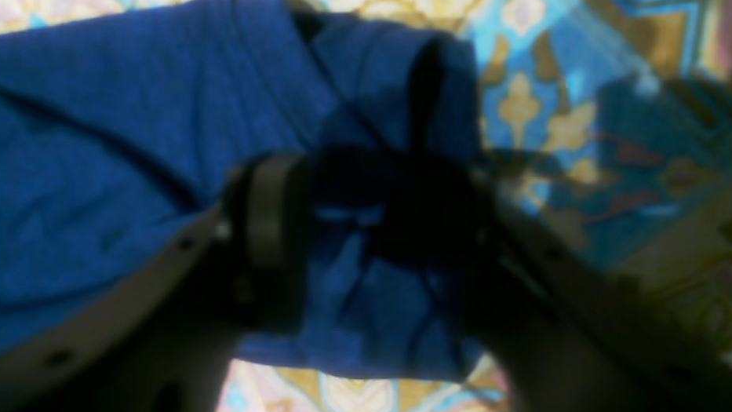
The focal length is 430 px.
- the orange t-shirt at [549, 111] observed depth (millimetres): no orange t-shirt visible
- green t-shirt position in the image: green t-shirt not visible
